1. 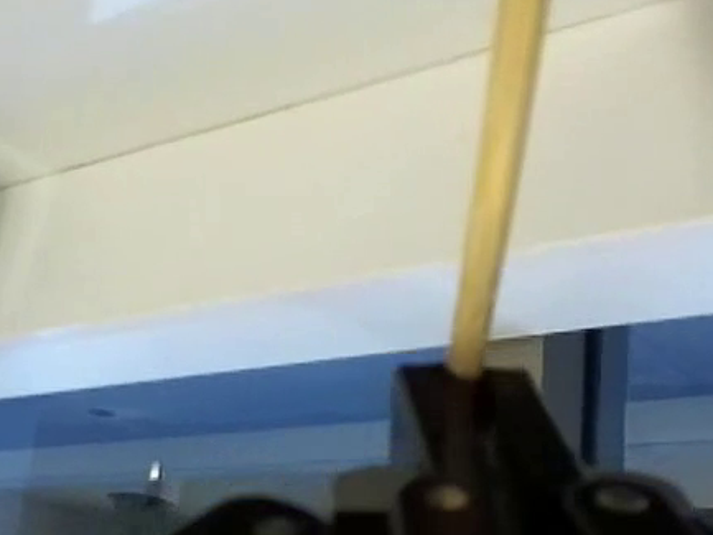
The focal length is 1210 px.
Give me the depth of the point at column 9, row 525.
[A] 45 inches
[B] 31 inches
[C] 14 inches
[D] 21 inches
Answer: A
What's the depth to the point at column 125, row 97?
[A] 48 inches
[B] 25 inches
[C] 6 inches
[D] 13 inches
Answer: B
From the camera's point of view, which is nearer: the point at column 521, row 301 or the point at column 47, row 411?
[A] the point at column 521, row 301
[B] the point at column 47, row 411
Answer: A
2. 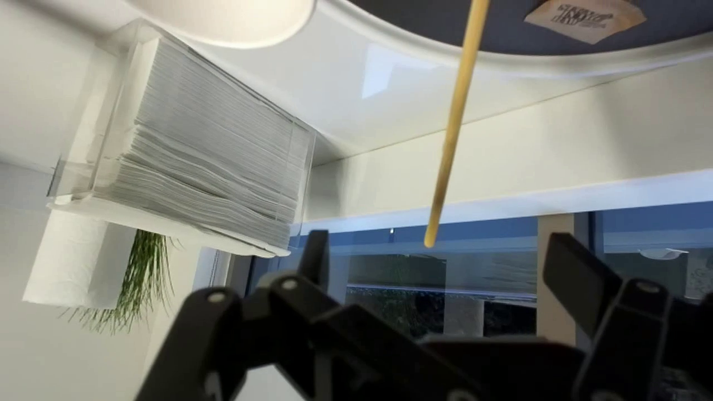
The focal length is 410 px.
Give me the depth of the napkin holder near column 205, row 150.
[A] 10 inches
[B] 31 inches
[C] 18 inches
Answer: C
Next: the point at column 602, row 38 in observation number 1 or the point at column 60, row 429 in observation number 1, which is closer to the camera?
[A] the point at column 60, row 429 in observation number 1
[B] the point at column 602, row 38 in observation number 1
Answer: B
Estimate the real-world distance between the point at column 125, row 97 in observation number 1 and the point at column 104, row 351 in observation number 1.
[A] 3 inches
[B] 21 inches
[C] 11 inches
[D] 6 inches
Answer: D
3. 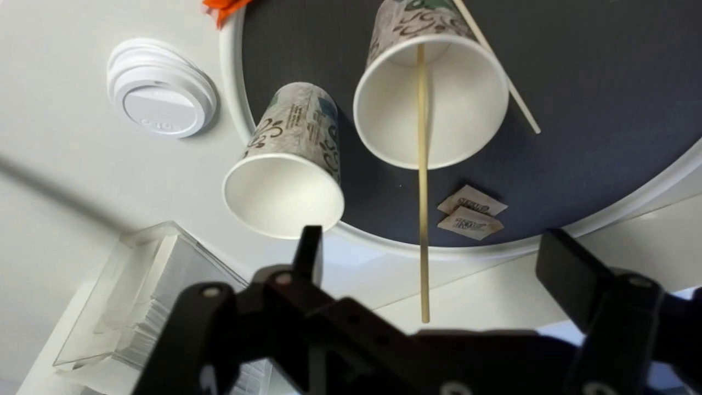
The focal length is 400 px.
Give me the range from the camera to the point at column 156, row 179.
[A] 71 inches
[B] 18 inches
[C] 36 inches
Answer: B
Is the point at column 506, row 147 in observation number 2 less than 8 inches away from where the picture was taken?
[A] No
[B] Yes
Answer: A
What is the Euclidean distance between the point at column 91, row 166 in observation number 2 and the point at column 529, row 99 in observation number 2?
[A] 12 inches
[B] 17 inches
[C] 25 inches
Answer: B
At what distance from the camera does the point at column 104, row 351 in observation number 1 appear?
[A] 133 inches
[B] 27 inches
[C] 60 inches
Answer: B
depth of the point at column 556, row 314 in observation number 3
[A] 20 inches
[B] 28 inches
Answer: A
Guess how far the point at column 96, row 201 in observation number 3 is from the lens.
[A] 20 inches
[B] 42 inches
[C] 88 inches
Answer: A
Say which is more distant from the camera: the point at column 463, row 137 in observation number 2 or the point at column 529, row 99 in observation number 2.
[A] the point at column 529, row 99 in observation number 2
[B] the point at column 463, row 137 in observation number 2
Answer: B
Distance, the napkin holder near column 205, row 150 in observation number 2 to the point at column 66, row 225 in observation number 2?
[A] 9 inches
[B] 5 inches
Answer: A
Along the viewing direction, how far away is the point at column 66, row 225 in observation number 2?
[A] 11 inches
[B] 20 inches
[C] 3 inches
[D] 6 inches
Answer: B
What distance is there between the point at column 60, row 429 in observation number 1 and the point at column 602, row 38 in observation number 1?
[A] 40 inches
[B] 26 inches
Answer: B
